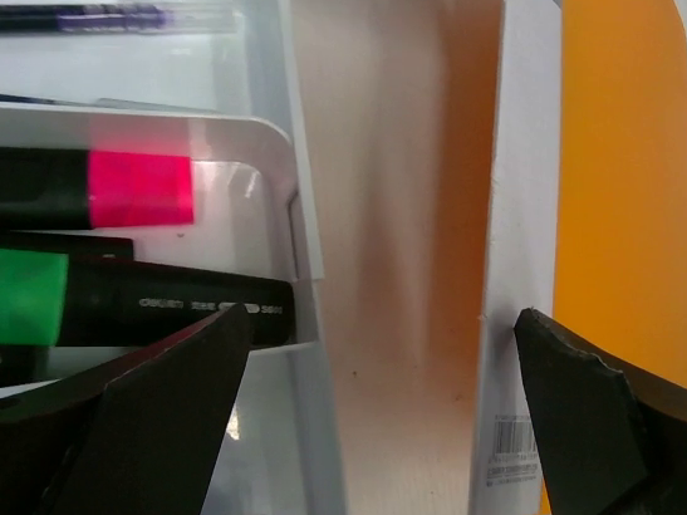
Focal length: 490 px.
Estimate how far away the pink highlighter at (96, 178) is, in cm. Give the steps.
Real size: about 2.5 cm
Endpoints: (96, 151), (96, 226)
Apparent size = 226 - 151 = 75 px
Distance from the camera = focal length * real size / apparent size = 490 * 2.5 / 75 = 16.3 cm
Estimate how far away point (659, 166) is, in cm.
32.4
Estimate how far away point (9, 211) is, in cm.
14.7
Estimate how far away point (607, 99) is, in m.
0.31
